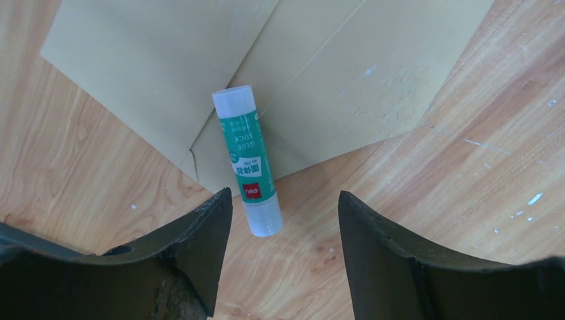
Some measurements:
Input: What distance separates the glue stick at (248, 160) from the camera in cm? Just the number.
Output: 14.6
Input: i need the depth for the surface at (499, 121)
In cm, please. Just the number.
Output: 14.3
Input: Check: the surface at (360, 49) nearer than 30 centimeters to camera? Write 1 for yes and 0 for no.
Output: 1
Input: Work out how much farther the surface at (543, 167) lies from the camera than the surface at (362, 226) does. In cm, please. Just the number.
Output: 5.1
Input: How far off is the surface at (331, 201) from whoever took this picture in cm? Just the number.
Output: 17.3
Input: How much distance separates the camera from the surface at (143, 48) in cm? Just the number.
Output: 14.6
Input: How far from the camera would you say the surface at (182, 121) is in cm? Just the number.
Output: 16.1
